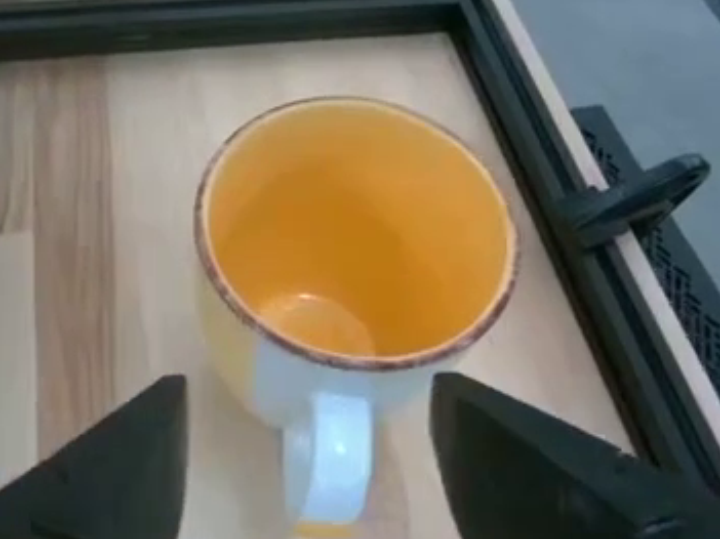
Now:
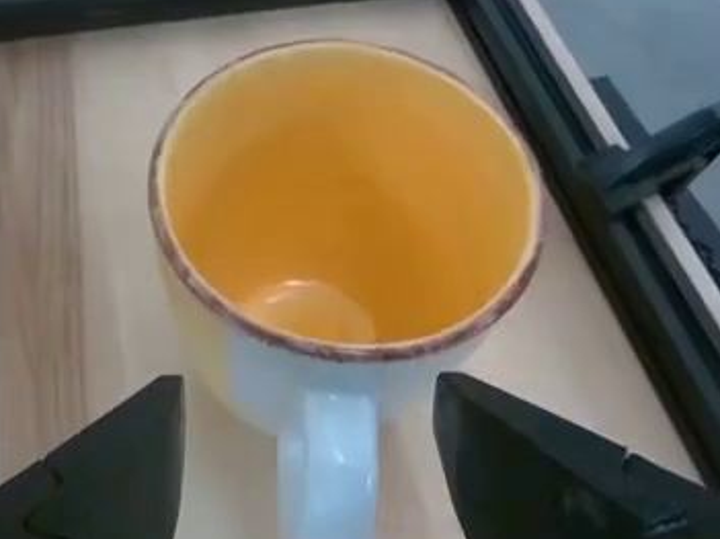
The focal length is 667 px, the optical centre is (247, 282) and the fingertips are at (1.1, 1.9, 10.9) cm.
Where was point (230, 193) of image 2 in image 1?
[256, 220]
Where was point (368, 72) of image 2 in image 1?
[378, 127]
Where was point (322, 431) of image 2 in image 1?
[326, 426]
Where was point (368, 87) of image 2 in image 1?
[377, 139]
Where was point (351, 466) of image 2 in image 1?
[350, 456]
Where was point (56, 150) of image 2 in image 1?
[92, 162]
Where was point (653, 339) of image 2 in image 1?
[613, 355]
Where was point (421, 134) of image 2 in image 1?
[422, 180]
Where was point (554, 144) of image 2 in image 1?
[539, 180]
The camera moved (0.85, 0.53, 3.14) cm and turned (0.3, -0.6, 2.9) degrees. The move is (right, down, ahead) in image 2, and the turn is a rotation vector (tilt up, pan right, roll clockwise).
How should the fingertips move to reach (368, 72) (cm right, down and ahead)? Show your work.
Match in image 1: (378, 127)
Lens distortion: small
Corrected for the turn = (378, 127) rotated by (-0.3, 0.6, -2.9) degrees = (377, 124)
Shift in y = 124 - 72 = 52 px
Pixels from centre = 124 - 282 = -158 px
Depth = (focal length * move down - pixels from centre * move ahead) / shift = (667 * 0.53 - (-158) * 3.14) / 52 = (353.51 - (-496.12)) / 52 = 849.63 / 52 = 16.3 cm
Right of the camera = (x - centre x) * depth / focal length = (368 - 247) * 16.3 / 667 = 3.0 cm
Down from the camera = (y - centre y) * depth / focal length = (72 - 282) * 16.3 / 667 = -5.1 cm
From the fingertips = (right, down, depth) - fingertips = (3.0, -5.1, 16.3) - (1.1, 1.9, 10.9) = (1.9, -7.0, 5.4) cm
Between the fingers? no
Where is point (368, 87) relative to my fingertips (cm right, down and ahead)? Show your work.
Match in image 1: (377, 139)
Lens distortion: small
Corrected for the turn = (377, 139) rotated by (-0.3, 0.6, -2.9) degrees = (377, 136)
Shift in y = 136 - 87 = 49 px
Pixels from centre = 136 - 282 = -146 px
Depth = (focal length * move down - pixels from centre * move ahead) / shift = (667 * 0.53 - (-146) * 3.14) / 49 = (353.51 - (-458.44)) / 49 = 811.95 / 49 = 16.6 cm
Right of the camera = (x - centre x) * depth / focal length = (368 - 247) * 16.6 / 667 = 3.0 cm
Down from the camera = (y - centre y) * depth / focal length = (87 - 282) * 16.6 / 667 = -4.9 cm
From the fingertips = (right, down, depth) - fingertips = (3.0, -4.9, 16.6) - (1.1, 1.9, 10.9) = (1.9, -6.8, 5.7) cm
Between the fingers? no
